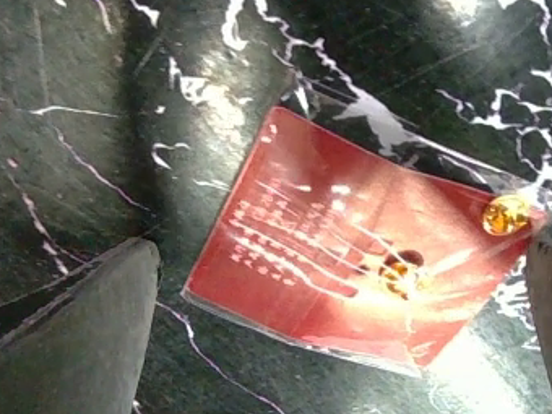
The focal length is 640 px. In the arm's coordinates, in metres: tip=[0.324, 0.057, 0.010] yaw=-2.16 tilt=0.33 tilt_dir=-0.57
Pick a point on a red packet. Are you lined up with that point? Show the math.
Red packet: pixel (343, 252)
Spot straight below the gripper: (344, 258)
Gap right in the picture: about 0.000 m
Gap up in the picture: about 0.002 m
Picture right, in the arm's axes = (cos(yaw), sin(yaw)) = (cos(-2.16), sin(-2.16)) = (-0.556, -0.831)
Picture up, in the arm's axes = (-sin(yaw), cos(yaw)) = (0.831, -0.556)
Move = gap right * picture right + gap up * picture up = 0.000 * (-0.556, -0.831) + 0.002 * (0.831, -0.556) = (0.002, -0.001) m
Target = tip + move = (0.324, 0.057) + (0.002, -0.001) = (0.326, 0.056) m
Length of the move = sqrt(0.002^2 + (-0.001)^2) = 0.002 m
Lined up (within 0.02 m)? 0.002 < 0.02, so yes
